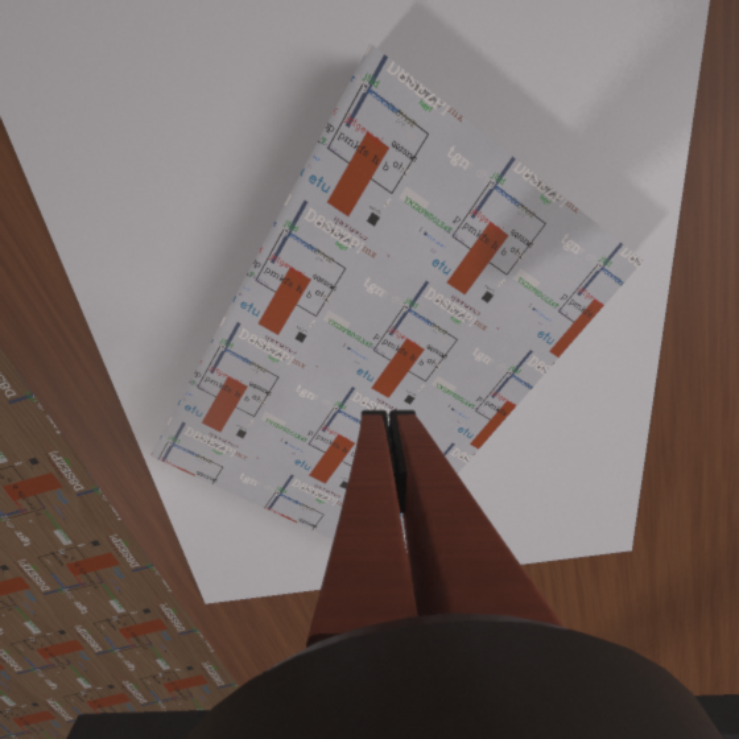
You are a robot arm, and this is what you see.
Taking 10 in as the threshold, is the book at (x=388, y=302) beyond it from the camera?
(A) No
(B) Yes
(A) No
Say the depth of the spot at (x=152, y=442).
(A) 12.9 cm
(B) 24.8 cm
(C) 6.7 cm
(B) 24.8 cm
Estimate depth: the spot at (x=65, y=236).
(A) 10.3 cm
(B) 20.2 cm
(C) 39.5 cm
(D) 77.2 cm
(B) 20.2 cm
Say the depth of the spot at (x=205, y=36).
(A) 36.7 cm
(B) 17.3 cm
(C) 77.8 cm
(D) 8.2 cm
(B) 17.3 cm
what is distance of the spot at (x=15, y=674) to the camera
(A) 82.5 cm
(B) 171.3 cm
(B) 171.3 cm
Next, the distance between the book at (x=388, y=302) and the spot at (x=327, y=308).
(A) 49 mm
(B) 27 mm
(B) 27 mm
